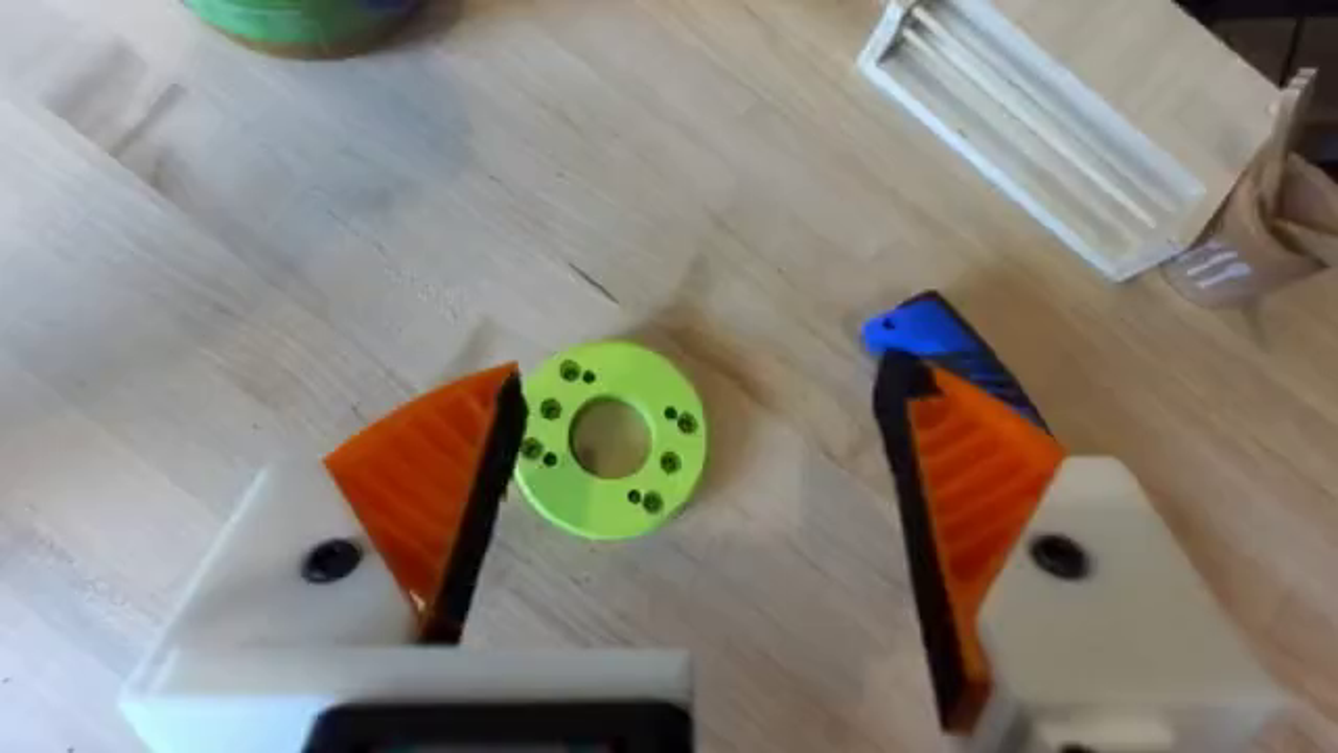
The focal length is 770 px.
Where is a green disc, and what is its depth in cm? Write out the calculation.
Position in the image: (607, 509)
Opposite edges: (611, 341), (611, 538)
Apparent span = 538 − 341 = 197 px
Actual span ≈ 9.0 cm
Depth = focal length × actual span ÷ apparent span = 770 × 9.0 ÷ 197 = 35.2 cm
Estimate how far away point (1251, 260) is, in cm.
38.7
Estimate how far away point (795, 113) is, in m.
0.430
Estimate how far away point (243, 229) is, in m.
0.372
